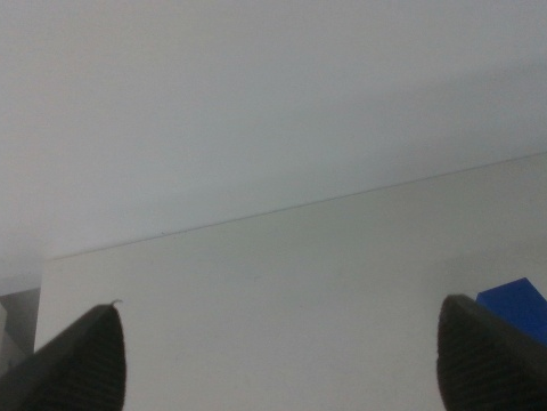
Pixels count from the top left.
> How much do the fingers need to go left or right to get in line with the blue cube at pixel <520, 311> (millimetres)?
219 mm to the right
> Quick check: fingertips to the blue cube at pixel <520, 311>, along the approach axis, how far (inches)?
about 11.1 in
